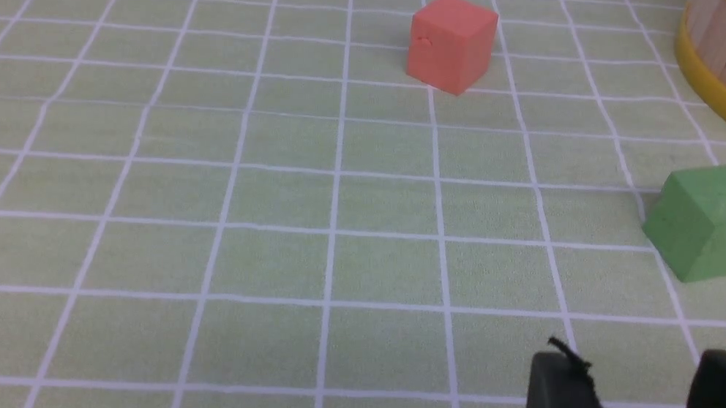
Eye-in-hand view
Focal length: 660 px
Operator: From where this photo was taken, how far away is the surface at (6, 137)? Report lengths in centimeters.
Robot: roughly 31.8 cm
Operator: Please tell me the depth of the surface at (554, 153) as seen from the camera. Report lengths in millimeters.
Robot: roughly 338 mm
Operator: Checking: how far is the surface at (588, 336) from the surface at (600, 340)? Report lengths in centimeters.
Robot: roughly 0.5 cm
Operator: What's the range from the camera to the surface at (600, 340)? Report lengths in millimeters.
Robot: roughly 253 mm
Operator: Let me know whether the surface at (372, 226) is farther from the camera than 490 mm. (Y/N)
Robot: N
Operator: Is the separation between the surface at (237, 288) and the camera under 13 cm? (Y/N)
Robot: N
